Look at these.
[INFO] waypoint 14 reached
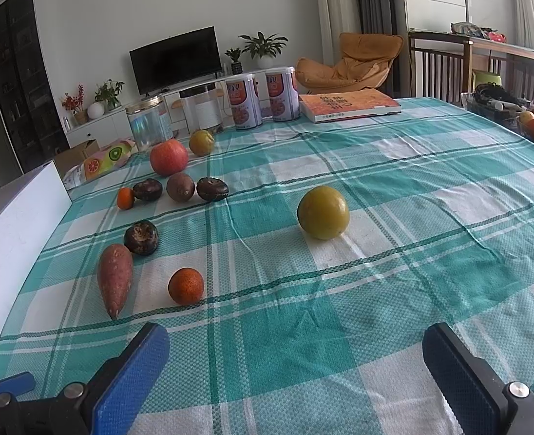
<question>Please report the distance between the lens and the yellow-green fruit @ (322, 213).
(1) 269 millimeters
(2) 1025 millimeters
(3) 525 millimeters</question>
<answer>1</answer>
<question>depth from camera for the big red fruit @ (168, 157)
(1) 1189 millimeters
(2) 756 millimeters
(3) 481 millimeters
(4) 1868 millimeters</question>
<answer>3</answer>
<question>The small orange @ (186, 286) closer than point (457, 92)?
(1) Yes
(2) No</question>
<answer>1</answer>
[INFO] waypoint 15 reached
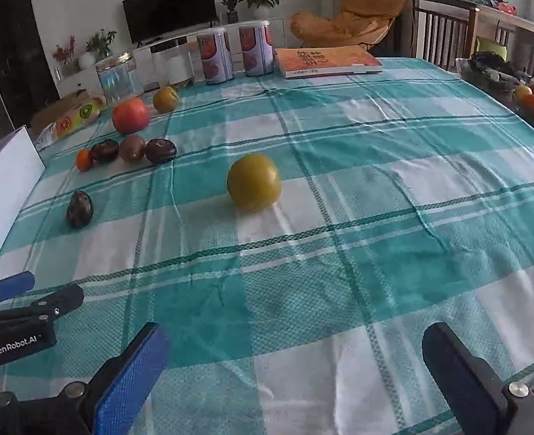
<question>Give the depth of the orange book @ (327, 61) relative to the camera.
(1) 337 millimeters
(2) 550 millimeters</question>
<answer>2</answer>
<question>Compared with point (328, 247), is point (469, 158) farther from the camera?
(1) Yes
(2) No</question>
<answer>1</answer>
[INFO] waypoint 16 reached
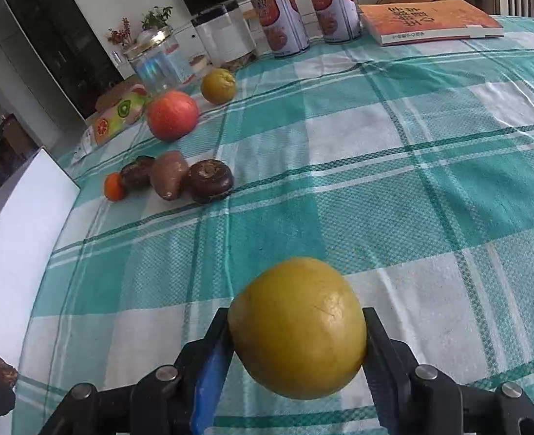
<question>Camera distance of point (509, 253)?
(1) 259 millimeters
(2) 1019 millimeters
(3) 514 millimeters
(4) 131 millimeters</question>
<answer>4</answer>
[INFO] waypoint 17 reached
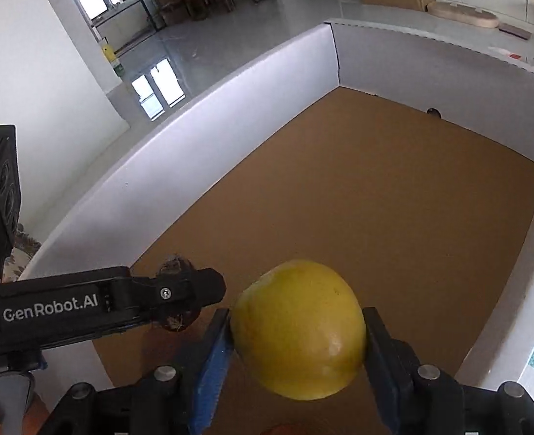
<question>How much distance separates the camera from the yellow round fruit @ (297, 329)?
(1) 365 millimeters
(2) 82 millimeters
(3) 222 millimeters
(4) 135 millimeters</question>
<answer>2</answer>
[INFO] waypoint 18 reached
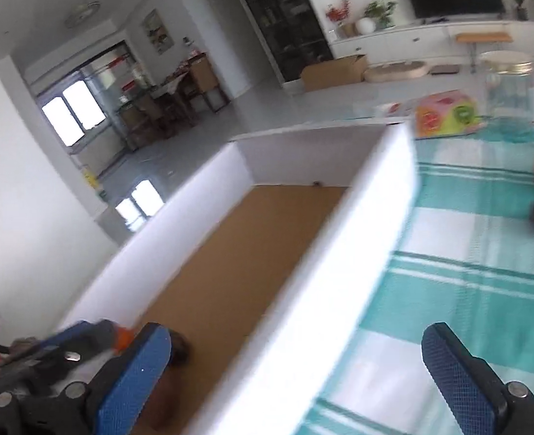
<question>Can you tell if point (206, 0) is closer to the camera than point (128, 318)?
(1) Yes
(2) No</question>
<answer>2</answer>
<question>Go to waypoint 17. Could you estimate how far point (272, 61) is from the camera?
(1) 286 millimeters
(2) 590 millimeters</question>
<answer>1</answer>
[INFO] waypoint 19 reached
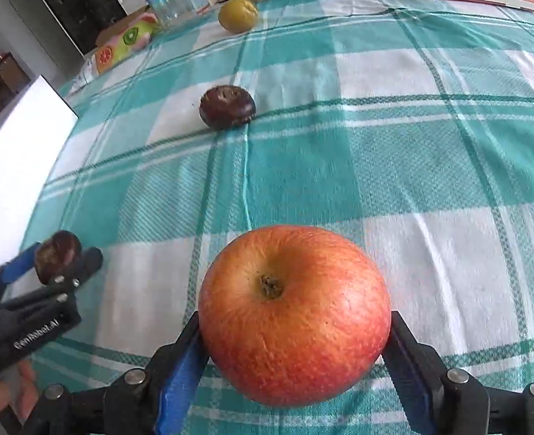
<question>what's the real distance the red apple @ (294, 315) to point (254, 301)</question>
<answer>13 millimeters.</answer>
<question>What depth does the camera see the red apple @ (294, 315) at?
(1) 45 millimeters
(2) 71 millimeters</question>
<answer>2</answer>
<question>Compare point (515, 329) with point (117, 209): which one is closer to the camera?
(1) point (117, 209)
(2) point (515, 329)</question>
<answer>2</answer>
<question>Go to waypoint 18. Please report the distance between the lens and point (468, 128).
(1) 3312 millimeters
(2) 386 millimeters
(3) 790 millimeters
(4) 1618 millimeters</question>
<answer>2</answer>
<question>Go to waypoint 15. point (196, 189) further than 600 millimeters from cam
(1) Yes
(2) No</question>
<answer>2</answer>
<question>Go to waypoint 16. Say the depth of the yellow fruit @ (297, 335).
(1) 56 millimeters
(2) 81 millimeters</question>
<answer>2</answer>
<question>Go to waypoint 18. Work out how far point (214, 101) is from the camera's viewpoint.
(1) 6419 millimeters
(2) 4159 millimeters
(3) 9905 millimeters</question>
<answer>2</answer>
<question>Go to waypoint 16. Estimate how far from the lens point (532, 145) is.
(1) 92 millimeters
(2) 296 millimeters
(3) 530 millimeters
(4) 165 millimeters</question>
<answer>4</answer>
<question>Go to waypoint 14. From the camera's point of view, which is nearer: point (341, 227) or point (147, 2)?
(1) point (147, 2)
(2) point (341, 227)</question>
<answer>2</answer>
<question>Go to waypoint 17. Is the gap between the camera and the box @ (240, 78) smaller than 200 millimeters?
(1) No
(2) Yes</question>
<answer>1</answer>
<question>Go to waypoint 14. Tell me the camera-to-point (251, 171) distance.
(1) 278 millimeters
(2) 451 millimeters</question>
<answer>2</answer>
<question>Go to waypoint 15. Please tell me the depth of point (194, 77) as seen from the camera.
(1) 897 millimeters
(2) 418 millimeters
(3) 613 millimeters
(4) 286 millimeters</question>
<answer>3</answer>
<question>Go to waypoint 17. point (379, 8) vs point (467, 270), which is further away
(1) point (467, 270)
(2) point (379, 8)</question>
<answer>2</answer>
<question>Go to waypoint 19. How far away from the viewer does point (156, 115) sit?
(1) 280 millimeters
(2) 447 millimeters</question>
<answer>1</answer>
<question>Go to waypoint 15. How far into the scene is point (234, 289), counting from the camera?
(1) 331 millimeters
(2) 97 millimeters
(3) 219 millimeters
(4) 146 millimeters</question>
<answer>3</answer>
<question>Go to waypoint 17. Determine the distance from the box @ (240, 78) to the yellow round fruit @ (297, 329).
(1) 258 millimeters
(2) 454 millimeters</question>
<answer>1</answer>
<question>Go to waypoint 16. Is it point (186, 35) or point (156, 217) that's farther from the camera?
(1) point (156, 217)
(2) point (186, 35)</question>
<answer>2</answer>
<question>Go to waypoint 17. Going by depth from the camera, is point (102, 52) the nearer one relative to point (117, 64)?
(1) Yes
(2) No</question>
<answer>1</answer>
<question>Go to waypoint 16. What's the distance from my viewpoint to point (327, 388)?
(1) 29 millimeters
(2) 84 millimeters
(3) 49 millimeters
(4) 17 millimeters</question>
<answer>2</answer>
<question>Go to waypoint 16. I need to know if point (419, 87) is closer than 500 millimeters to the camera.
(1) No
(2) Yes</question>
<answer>2</answer>
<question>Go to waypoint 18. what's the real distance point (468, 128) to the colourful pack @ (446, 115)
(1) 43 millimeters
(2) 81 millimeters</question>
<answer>1</answer>
